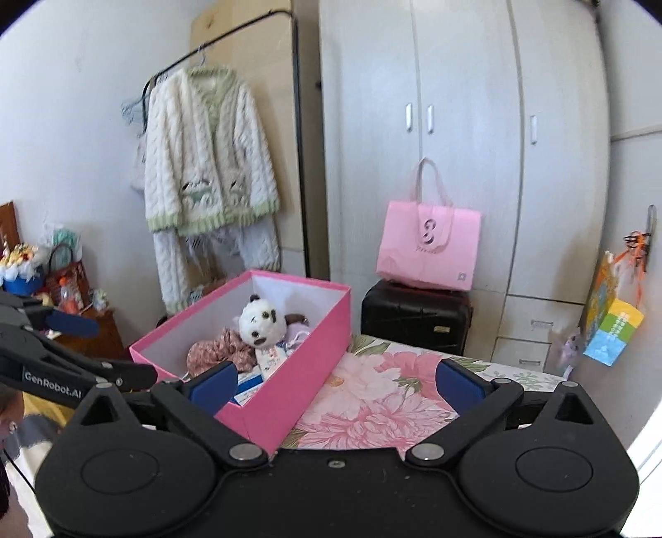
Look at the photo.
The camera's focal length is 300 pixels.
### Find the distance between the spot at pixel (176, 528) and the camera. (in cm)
about 3.3 centimetres

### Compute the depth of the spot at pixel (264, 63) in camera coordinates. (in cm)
about 106.1 centimetres

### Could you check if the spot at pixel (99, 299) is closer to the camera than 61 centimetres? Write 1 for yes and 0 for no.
0

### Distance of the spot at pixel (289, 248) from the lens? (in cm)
about 142.5 centimetres

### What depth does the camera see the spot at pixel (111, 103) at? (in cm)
about 98.1 centimetres

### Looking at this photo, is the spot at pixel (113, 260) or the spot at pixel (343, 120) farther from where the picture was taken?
the spot at pixel (113, 260)

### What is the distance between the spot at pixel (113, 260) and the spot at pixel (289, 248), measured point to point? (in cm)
about 92.8 centimetres

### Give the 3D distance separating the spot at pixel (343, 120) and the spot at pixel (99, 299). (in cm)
about 120.7 centimetres

